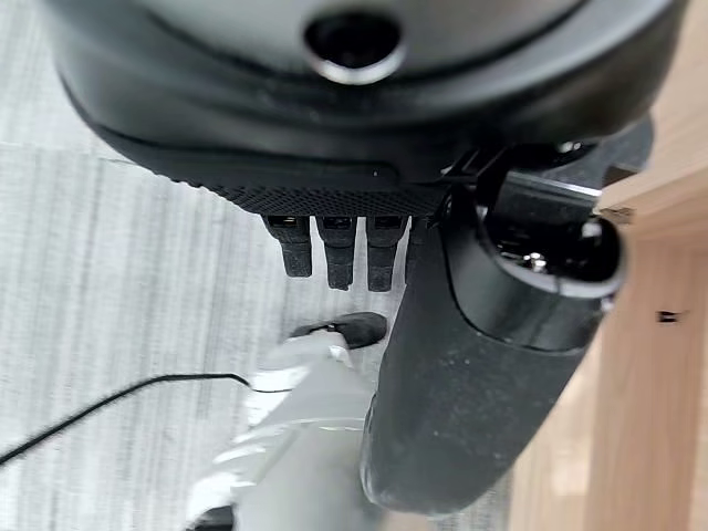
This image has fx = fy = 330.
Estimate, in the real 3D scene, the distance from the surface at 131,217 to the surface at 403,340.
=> 71.2 centimeters
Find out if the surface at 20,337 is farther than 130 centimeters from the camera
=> No
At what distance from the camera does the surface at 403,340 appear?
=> 6.6 centimeters
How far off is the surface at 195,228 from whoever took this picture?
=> 62.6 centimeters
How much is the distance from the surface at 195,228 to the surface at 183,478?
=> 44.5 centimeters
